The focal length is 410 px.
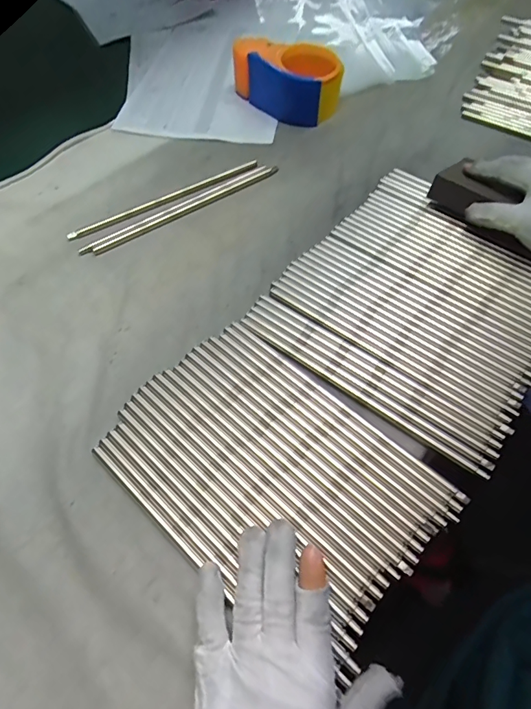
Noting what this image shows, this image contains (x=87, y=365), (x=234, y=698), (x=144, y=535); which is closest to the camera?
(x=234, y=698)

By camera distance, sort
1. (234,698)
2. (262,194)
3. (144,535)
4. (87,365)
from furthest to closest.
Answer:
(262,194), (87,365), (144,535), (234,698)

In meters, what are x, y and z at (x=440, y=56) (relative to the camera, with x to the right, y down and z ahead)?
(0.259, -0.440, 0.608)

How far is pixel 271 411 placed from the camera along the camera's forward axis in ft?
1.051

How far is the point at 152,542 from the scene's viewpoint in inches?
10.94

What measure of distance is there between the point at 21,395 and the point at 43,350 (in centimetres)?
4.3

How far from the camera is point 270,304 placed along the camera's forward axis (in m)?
0.376

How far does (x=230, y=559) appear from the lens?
269 millimetres

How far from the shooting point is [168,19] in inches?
28.30

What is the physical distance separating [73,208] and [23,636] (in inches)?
15.52

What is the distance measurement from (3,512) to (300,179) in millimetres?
427

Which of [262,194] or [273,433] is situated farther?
[262,194]

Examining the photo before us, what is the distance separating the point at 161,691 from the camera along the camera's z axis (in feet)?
0.783

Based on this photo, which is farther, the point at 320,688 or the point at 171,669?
the point at 171,669

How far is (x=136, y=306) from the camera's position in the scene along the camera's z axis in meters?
0.382

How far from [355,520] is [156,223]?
1.134 feet

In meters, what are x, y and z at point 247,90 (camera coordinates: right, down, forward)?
(-0.025, -0.350, 0.547)

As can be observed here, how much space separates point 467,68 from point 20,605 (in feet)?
2.490

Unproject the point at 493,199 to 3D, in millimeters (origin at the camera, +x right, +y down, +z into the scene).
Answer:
(214, -146, 387)

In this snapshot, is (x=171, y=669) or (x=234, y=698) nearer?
(x=234, y=698)

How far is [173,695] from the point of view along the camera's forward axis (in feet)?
0.778

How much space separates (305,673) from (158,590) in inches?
4.02

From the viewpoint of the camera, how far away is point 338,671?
238mm
